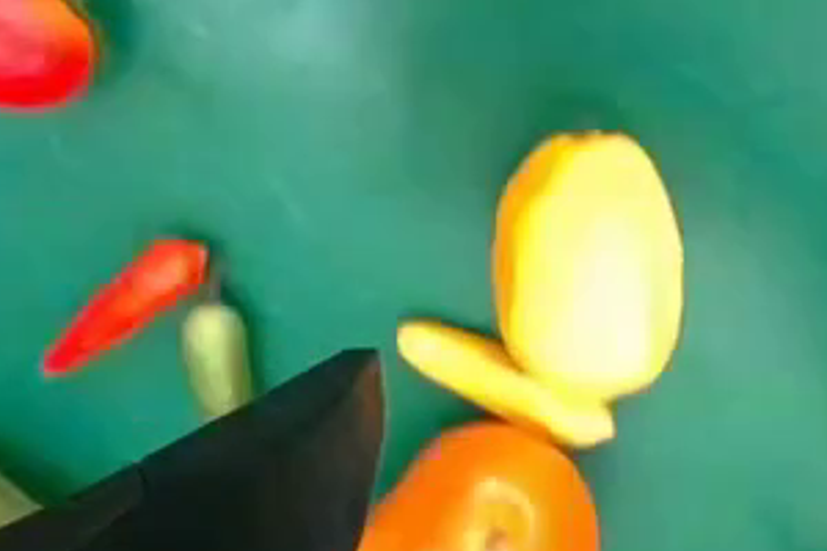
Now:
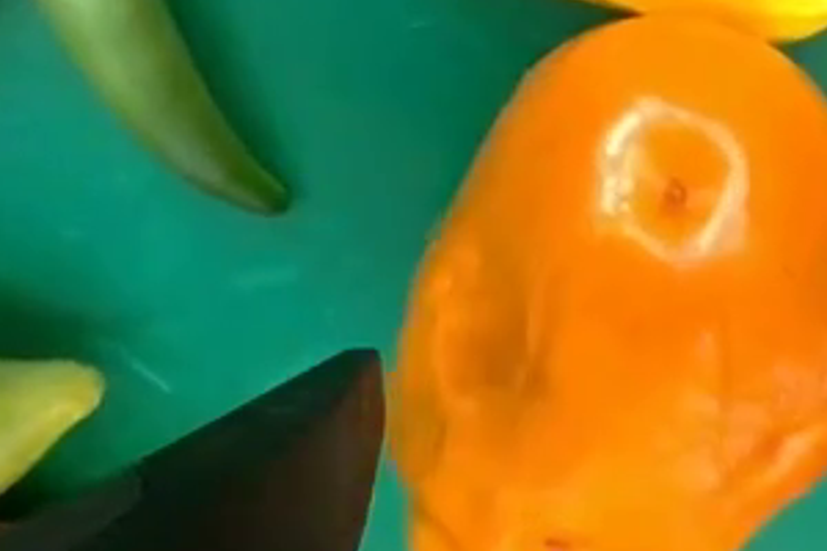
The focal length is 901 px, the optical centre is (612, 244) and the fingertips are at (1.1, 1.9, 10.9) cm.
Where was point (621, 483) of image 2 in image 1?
out of view
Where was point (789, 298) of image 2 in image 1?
out of view
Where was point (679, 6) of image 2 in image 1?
[522, 420]
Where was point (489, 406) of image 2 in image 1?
out of view
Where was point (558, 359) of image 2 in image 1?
out of view
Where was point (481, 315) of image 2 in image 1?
out of view
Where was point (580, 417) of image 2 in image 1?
out of view
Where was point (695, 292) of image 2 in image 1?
out of view
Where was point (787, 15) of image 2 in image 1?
[574, 436]
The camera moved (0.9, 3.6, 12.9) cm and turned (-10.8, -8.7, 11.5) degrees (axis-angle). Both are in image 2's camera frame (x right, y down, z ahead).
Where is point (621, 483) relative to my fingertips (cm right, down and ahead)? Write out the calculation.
Same point in image 1: out of view, so can't triangulate
Depth ≈ 10.8 cm
Right of the camera = (x - centre x) × depth / focal length = (621 - 612) × 10.8 / 901 = 0.1 cm
Down from the camera = (y - centre y) × depth / focal length = (483 - 244) × 10.8 / 901 = 2.9 cm
From the fingertips = (right, down, depth) - fingertips = (0.1, 2.9, 10.8) - (1.1, 1.9, 10.9) = (-1.0, 1.0, -0.1) cm
Would the fingertips close on that exact spot? yes
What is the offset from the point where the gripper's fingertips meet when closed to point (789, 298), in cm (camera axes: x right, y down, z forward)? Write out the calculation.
Same point in image 1: out of view, so can't triangulate
Depth ≈ 10.8 cm
Right of the camera = (x - centre x) × depth / focal length = (789 - 612) × 10.8 / 901 = 2.1 cm
Down from the camera = (y - centre y) × depth / focal length = (298 - 244) × 10.8 / 901 = 0.6 cm
From the fingertips = (right, down, depth) - fingertips = (2.1, 0.6, 10.8) - (1.1, 1.9, 10.9) = (1.0, -1.3, -0.1) cm
Would the fingertips close on that exact spot? maybe
